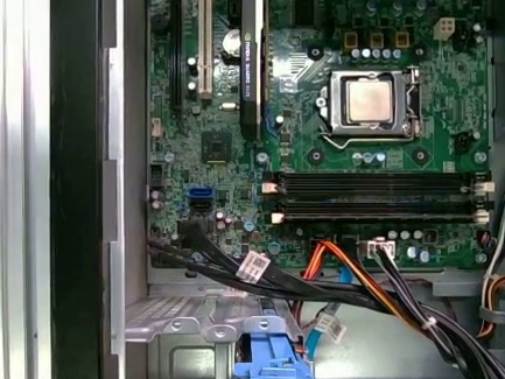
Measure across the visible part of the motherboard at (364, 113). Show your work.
True span ~ 24.5 cm
Edge pixels: (149, 113), (490, 113)
Apparent span = 490 - 149 = 341 px
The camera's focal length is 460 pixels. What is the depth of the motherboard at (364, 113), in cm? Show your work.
Depth = focal length * true span / apparent span = 460 * 24.5 / 341 = 33.0 cm
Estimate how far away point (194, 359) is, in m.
0.345
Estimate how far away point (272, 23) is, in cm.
33.0
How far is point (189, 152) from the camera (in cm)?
32.9
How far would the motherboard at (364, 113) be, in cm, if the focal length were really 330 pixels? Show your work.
Depth = focal length * true span / apparent span = 330 * 24.5 / 341 = 23.7 cm
